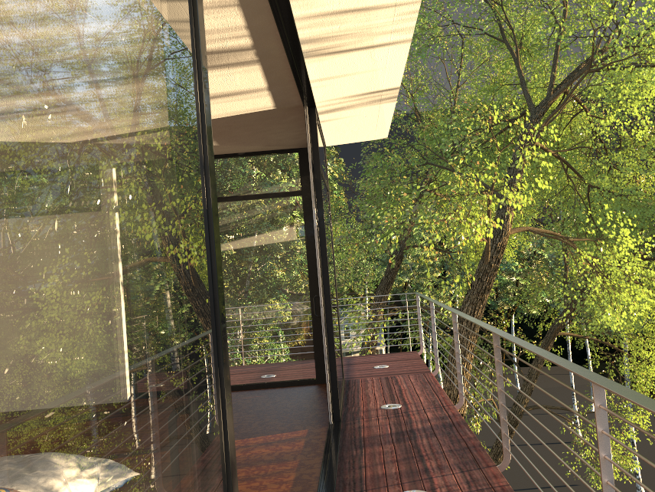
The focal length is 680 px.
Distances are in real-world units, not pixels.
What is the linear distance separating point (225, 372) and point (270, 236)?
613 cm

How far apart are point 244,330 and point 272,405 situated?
45.2 inches

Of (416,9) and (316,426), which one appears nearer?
(416,9)

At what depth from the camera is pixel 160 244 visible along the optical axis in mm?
793

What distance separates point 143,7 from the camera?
80 centimetres

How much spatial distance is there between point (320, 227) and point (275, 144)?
1589 mm

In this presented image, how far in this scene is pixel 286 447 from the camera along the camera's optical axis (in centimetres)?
471

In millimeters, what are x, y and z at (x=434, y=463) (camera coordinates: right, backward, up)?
(631, -3999, -1281)

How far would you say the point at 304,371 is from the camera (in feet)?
23.4

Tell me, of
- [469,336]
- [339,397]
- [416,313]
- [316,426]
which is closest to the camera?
[316,426]

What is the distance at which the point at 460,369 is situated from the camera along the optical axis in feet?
18.1

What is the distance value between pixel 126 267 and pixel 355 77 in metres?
4.41

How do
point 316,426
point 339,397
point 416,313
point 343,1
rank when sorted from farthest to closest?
point 416,313
point 339,397
point 316,426
point 343,1

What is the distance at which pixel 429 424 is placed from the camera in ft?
16.2

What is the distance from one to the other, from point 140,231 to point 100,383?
0.63 feet

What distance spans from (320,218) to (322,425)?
1597 mm

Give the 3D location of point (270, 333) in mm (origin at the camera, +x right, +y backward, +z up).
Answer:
(-595, -7147, -917)

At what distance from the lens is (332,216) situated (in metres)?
18.6

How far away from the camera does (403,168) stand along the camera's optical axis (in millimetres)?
11701

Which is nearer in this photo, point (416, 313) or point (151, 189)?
point (151, 189)

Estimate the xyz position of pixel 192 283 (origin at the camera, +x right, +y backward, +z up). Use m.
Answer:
(-0.18, -0.93, -0.05)

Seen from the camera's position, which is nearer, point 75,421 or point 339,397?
point 75,421

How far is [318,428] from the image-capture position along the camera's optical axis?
5154 mm
